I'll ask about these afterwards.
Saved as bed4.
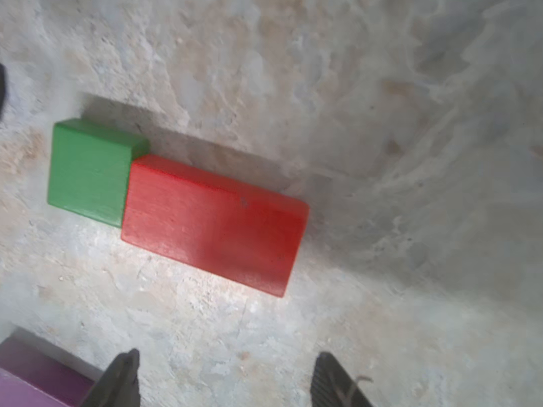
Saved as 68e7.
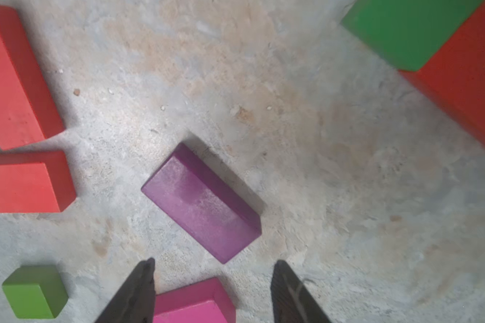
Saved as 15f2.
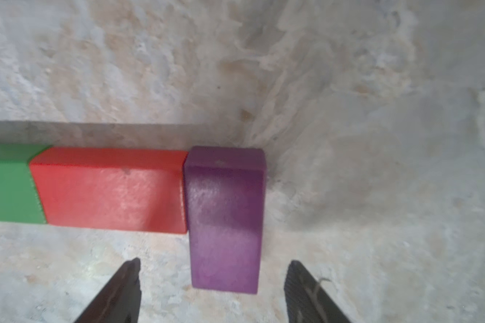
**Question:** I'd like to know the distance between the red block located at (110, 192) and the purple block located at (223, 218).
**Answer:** Around 4.6 cm.

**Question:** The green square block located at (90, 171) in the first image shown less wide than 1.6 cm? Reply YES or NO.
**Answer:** NO.

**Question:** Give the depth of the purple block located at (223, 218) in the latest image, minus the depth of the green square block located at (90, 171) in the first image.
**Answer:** -2.6 cm.

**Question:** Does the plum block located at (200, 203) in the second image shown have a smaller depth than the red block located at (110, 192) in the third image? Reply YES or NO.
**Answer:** NO.

